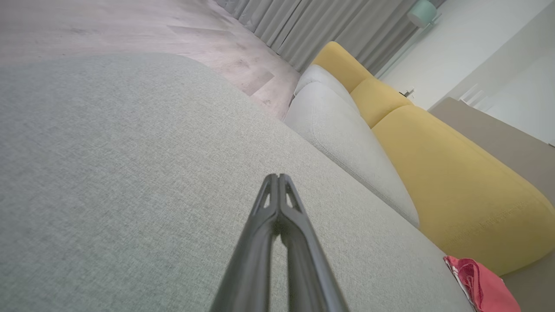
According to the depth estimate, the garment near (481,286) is 39.9 cm from the camera.
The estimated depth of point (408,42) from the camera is 296.1 cm.
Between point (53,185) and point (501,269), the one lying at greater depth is point (501,269).
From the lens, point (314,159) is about 40.1 cm away.
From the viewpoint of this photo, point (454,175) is 81.1 cm away.
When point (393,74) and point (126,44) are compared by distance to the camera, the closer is point (126,44).
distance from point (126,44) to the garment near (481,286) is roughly 147.3 cm
